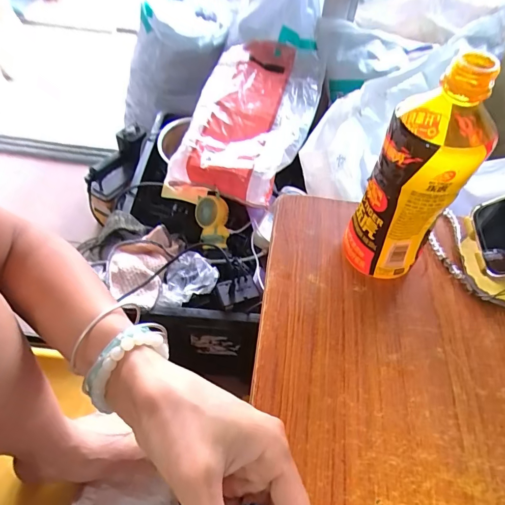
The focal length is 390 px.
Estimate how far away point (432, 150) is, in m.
0.283
